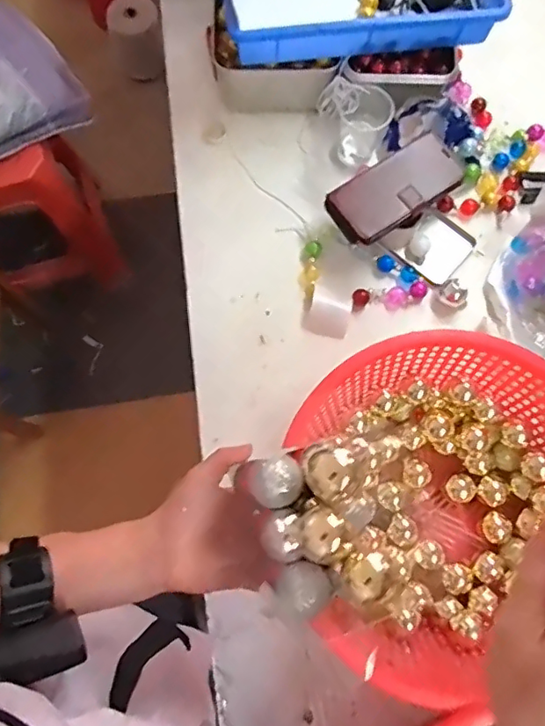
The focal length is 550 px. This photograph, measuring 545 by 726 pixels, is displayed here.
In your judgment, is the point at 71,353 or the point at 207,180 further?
the point at 71,353

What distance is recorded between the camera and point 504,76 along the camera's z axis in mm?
856

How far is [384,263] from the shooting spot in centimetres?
75.8

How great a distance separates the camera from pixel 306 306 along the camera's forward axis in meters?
0.750

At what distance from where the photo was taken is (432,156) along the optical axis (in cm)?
73.1

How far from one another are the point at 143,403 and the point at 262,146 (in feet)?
2.783

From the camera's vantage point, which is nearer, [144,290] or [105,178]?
[144,290]

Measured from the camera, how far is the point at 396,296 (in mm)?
753

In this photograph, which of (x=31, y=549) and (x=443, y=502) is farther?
(x=443, y=502)

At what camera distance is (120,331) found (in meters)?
1.515

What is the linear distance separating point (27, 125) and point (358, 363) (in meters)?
0.889

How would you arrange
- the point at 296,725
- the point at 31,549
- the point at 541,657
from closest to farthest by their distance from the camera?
the point at 541,657 < the point at 31,549 < the point at 296,725

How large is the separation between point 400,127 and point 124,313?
38.08 inches

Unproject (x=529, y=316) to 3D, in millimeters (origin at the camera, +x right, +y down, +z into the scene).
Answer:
(348, -62, 743)

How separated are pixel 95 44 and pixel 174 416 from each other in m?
1.186

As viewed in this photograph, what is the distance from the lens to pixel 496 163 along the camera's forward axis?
0.802 metres

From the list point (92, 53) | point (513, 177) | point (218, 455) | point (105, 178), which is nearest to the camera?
point (218, 455)

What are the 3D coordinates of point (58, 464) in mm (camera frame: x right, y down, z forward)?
(-553, 262, 1416)

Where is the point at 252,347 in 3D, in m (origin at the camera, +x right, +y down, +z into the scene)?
(-0.027, -0.021, 0.749)

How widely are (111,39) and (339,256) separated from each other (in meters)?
1.373

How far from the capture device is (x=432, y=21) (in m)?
0.722

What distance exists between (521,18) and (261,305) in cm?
64.7

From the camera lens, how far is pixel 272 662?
2.072 feet
